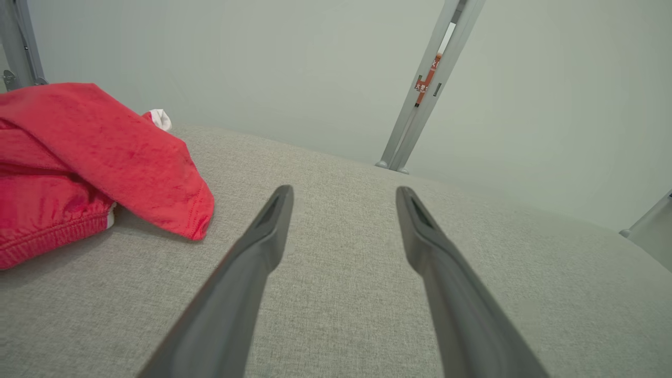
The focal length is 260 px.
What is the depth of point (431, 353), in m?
0.20
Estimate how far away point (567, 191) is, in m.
0.81
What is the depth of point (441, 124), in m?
0.71
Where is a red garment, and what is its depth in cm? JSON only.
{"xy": [90, 156], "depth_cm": 19.1}
